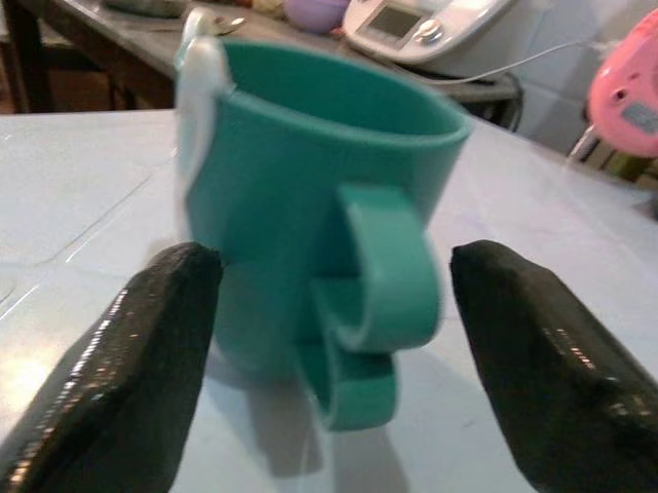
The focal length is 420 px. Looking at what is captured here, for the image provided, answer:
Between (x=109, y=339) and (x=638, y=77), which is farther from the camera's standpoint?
(x=638, y=77)

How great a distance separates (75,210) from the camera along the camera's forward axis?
0.20 meters

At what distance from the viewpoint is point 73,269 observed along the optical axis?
0.543ft

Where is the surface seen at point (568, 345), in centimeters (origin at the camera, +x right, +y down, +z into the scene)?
(3.5, 1.5, 6.1)

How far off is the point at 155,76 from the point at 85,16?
217 millimetres

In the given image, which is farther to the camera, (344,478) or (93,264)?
(93,264)

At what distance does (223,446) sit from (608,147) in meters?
0.52

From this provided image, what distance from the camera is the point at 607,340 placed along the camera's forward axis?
2.40 inches

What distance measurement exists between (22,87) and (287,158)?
139.4 centimetres

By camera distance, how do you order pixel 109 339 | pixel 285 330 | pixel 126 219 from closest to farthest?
pixel 109 339 < pixel 285 330 < pixel 126 219

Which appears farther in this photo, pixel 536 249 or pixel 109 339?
pixel 536 249

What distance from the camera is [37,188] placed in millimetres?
205

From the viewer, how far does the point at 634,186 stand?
0.46m

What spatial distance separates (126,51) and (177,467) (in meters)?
0.59

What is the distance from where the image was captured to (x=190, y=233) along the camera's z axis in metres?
0.11

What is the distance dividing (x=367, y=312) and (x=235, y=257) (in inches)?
1.79

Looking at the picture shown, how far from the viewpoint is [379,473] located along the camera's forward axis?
125 mm

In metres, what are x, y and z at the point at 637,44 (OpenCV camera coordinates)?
(0.286, -0.181, 0.387)

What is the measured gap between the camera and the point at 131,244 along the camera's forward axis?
18.6cm

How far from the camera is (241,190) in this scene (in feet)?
0.30

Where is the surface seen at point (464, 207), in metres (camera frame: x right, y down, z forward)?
(0.098, -0.024, 0.303)

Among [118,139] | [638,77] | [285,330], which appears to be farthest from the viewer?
[638,77]

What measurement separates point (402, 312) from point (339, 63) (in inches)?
4.36
